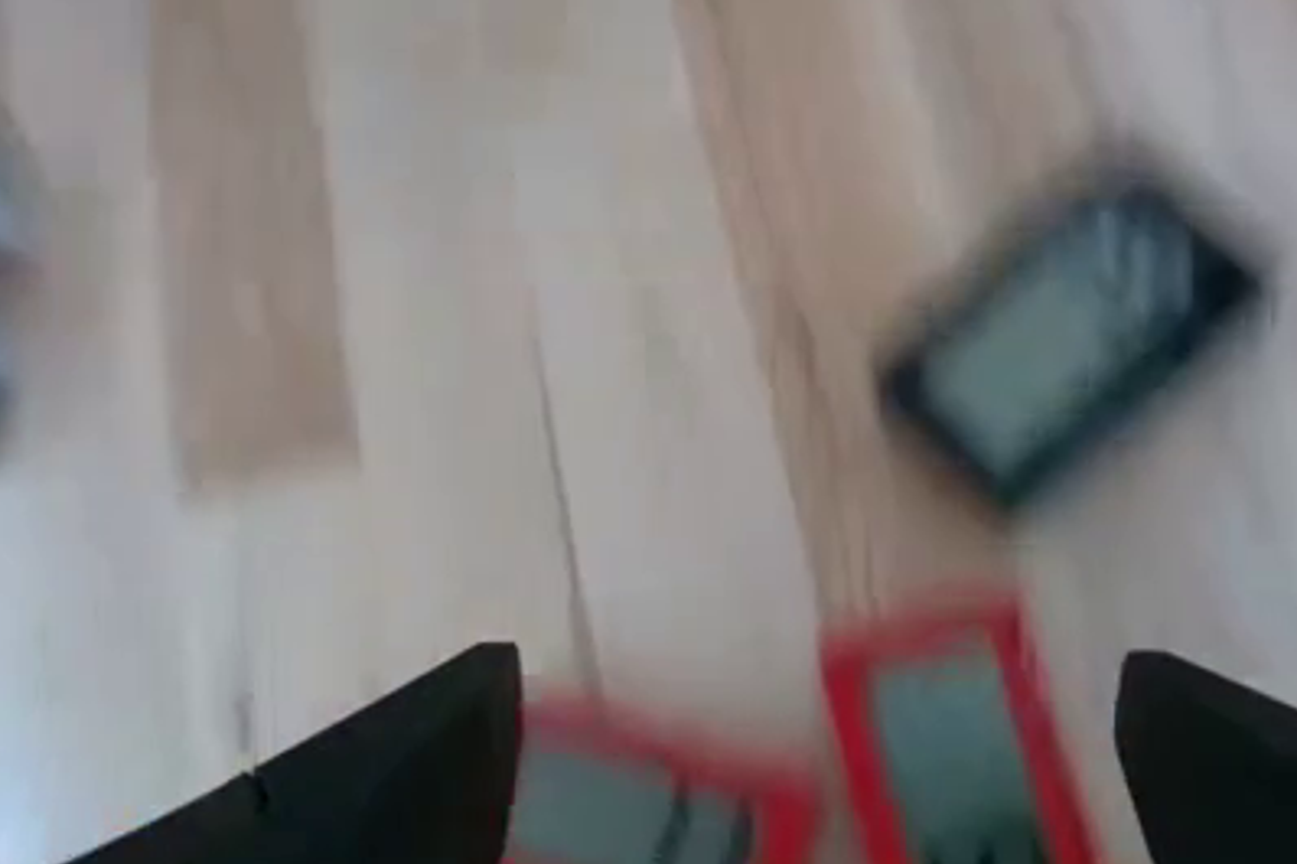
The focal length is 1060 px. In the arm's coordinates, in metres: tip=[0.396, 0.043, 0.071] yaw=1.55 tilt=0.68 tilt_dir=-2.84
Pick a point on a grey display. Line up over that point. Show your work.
Grey display: at (943, 722)
Going straight down, the gripper lands at: (893, 737)
Error right in the picture ≈ 0.008 m
Error up in the picture ≈ 0.002 m
Picture right, in the arm's axes = (cos(yaw), sin(yaw)) = (cos(1.55), sin(1.55)) = (0.021, 1.000)
Picture up, in the arm's axes = (-sin(yaw), cos(yaw)) = (-1.000, 0.021)
Move = error right × picture right + error up × picture up = 0.008 × (0.021, 1.000) + 0.002 × (-1.000, 0.021) = (-0.002, 0.008) m
New position = tip + move = (0.396, 0.043) + (-0.002, 0.008) = (0.394, 0.051) m
Length of the move = √((-0.002)² + 0.008²) = 0.008 m
Lined up before the move (within 0.02 m)? 0.008 < 0.02, so yes
